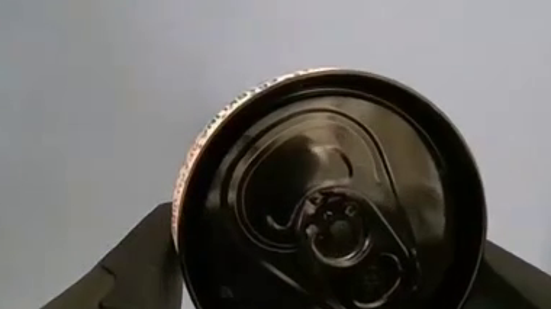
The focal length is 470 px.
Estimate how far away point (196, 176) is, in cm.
8.9
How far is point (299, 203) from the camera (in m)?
0.090
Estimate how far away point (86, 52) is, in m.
0.255
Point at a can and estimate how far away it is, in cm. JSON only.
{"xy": [329, 215], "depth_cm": 9.0}
